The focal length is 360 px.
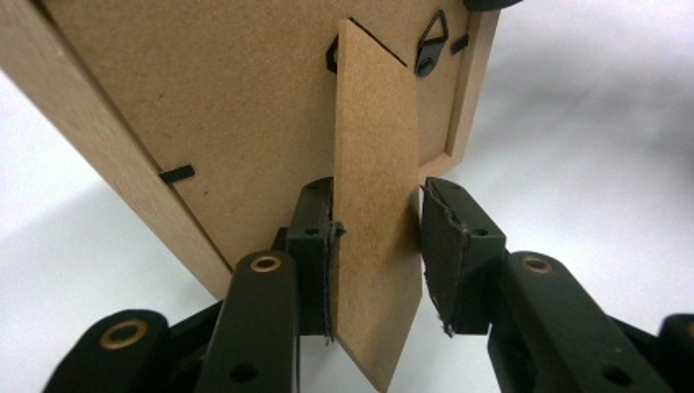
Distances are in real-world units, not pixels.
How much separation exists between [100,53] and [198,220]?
49mm

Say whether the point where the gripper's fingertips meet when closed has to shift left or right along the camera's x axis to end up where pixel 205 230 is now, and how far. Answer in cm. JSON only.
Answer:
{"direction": "left", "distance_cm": 5.1}

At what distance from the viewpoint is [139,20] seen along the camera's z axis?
0.067 metres

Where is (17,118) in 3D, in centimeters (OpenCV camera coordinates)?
(-17.4, -4.1, 18.6)

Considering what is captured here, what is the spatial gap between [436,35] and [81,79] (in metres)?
0.098

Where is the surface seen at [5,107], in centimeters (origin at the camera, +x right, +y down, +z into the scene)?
(-18.3, -4.8, 19.0)

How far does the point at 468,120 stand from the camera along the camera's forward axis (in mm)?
154

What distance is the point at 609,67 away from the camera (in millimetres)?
212

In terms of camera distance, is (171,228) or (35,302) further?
(35,302)

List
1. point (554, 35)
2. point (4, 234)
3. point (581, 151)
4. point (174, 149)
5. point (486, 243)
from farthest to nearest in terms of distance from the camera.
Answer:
point (554, 35), point (581, 151), point (4, 234), point (174, 149), point (486, 243)

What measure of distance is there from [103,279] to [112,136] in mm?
96

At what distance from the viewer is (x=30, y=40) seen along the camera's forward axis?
60mm

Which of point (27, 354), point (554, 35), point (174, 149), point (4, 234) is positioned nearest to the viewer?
point (174, 149)

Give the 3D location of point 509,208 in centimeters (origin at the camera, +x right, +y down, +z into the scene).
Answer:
(7.4, 0.5, 16.2)

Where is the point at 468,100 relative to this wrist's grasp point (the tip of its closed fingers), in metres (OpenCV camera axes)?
(0.040, -0.046, 0.030)

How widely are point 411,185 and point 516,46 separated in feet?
0.576

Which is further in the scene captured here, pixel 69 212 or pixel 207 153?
pixel 69 212

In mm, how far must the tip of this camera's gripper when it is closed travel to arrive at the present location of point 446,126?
64

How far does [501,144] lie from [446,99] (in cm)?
5.7

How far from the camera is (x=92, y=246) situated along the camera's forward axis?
15.0cm

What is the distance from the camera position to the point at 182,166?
0.293 ft

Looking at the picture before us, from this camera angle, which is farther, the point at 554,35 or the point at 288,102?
the point at 554,35

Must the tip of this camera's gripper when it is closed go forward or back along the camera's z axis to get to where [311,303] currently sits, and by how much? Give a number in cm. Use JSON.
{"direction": "back", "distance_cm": 4.4}

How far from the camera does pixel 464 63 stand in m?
0.130

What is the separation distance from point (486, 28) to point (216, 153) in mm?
98

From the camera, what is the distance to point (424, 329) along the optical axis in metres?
0.135

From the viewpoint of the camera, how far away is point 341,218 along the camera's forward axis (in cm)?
7.4
